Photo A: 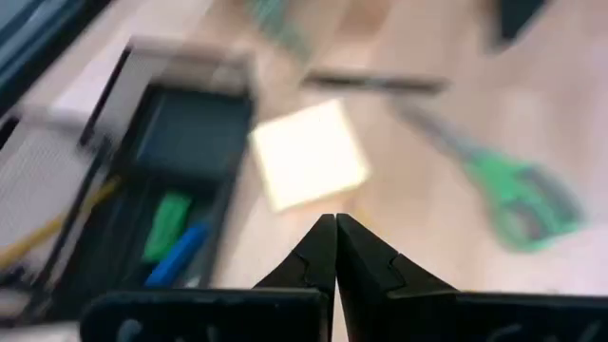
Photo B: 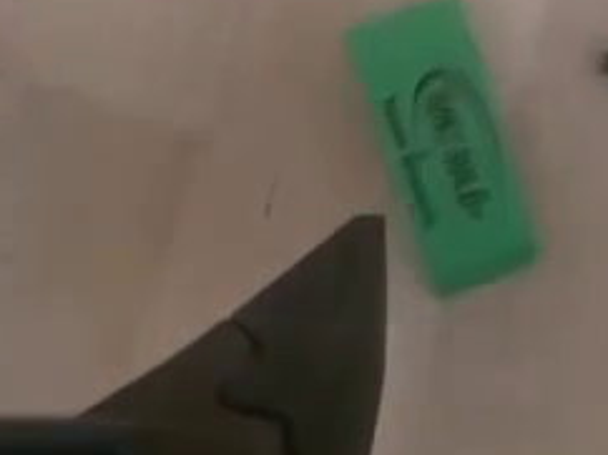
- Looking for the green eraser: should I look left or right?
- right
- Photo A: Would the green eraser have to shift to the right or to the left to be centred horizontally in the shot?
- right
